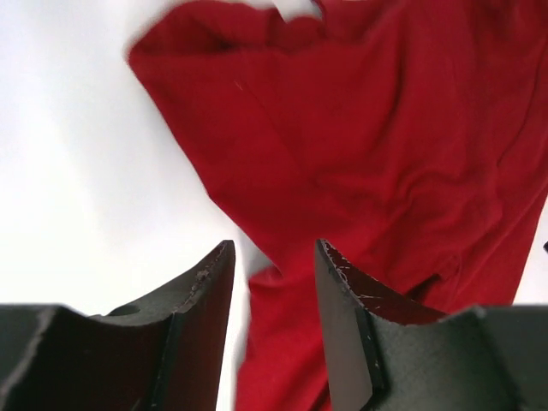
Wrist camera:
### is the spot at pixel column 16, row 222 further away than 9 cm from cam
(Y/N)
Y.

### is the spot at pixel column 117, row 134 further away than 17 cm from cam
(Y/N)
Y.

### is the spot at pixel column 322, row 44 further away than 10 cm from cam
(Y/N)
Y.

### is the spot at pixel column 452, row 299 further away than 37 cm from cam
(Y/N)
N.

